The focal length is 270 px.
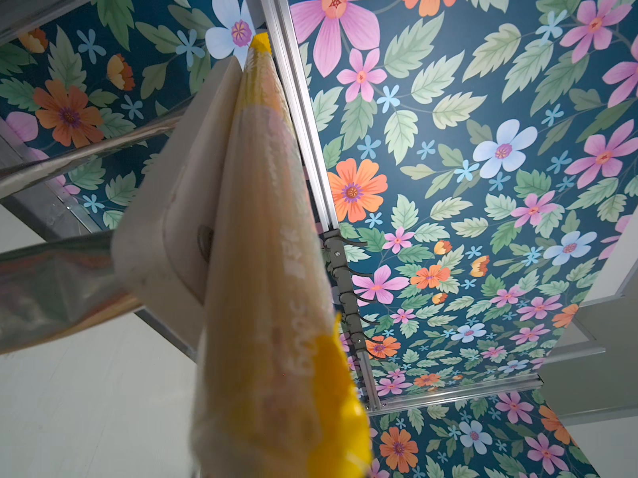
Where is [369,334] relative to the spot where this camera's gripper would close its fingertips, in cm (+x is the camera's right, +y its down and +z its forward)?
(14.5, 19.5, 66.1)

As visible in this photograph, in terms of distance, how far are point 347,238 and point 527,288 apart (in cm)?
45.9

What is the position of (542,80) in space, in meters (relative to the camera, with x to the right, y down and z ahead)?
(0.301, -0.202, 0.404)

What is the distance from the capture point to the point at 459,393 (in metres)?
0.979

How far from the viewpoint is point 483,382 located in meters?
0.977

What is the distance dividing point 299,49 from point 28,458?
0.503m

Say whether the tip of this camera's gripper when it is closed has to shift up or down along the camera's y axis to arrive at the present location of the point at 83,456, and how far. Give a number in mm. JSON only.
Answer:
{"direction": "down", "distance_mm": 176}

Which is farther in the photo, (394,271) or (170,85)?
(394,271)

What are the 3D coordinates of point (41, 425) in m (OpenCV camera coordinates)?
(-0.278, 0.175, 0.233)

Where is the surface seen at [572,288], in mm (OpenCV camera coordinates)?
(577, 107, 684)

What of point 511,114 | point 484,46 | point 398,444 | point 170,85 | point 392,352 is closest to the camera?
point 170,85

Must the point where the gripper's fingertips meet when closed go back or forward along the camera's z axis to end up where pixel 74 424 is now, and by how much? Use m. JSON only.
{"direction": "forward", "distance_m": 0.171}

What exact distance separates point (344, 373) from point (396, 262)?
56.1 cm

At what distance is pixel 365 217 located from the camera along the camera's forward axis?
512 mm

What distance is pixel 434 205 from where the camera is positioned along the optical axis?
509mm

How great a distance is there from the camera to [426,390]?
987 mm

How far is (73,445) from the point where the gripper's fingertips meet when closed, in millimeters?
344

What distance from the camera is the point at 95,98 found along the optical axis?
339mm

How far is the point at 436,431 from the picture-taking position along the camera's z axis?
935mm

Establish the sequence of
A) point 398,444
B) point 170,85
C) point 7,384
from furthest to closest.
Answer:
point 398,444 → point 170,85 → point 7,384

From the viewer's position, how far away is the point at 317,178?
43.1cm

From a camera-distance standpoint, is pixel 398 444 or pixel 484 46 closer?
pixel 484 46

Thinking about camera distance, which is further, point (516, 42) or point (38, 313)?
point (516, 42)

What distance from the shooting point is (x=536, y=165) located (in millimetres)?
481

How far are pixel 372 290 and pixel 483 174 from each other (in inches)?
12.11

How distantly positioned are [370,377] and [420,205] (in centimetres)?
56.7

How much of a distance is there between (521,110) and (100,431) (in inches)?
27.26
